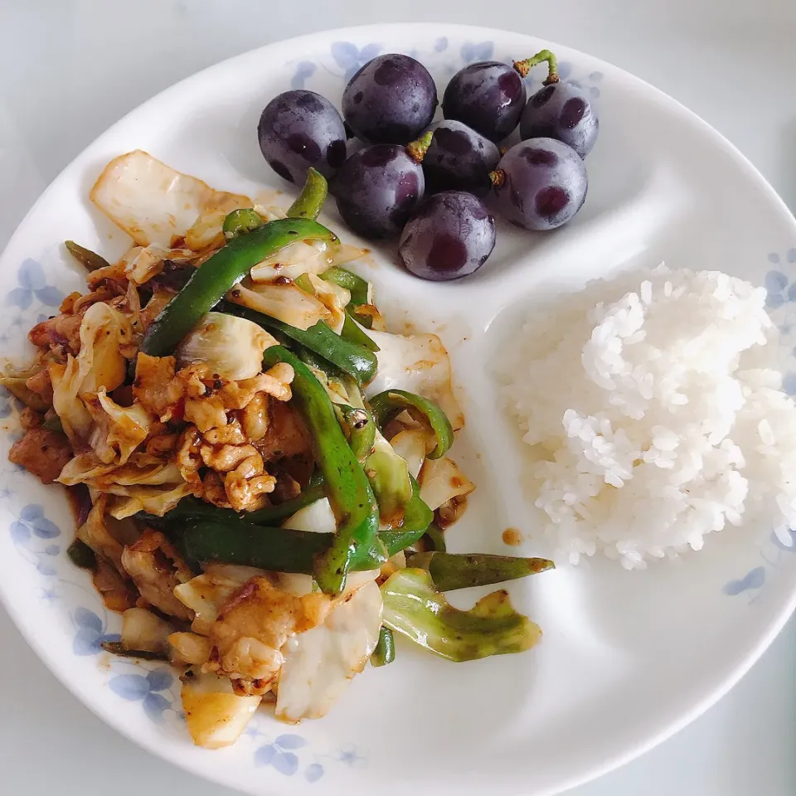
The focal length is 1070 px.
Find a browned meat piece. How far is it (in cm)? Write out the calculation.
Location: (157, 573)
Endpoints: (140, 538), (186, 621)
Size in the image = √((186 - 140)² + (621 - 538)²) = 95 px
Actual size ≈ 2.3 cm
Distance = focal length × actual size / size in the image = 1070 × 2.3 / 95 = 25.9 cm
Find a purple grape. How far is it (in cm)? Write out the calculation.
Location: (380, 188)
Endpoints: (351, 227), (429, 133)
Size in the image = √((429 - 351)² + (227 - 133)²) = 122 px
Actual size ≈ 3.4 cm
Distance = focal length × actual size / size in the image = 1070 × 3.4 / 122 = 29.8 cm
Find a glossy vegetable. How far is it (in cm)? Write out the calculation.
Location: (336, 477)
Endpoints: (286, 349), (344, 584)
Size in the image = √((344 - 286)² + (584 - 349)²) = 242 px
Actual size ≈ 5.6 cm
Distance = focal length × actual size / size in the image = 1070 × 5.6 / 242 = 24.8 cm
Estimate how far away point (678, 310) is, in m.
0.298
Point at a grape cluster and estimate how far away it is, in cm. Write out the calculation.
Location: (441, 154)
Endpoints: (262, 149), (583, 162)
Size in the image = √((583 - 262)² + (162 - 149)²) = 321 px
Actual size ≈ 9.0 cm
Distance = focal length × actual size / size in the image = 1070 × 9.0 / 321 = 30.0 cm
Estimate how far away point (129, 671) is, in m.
0.263
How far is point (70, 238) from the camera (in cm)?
29.4
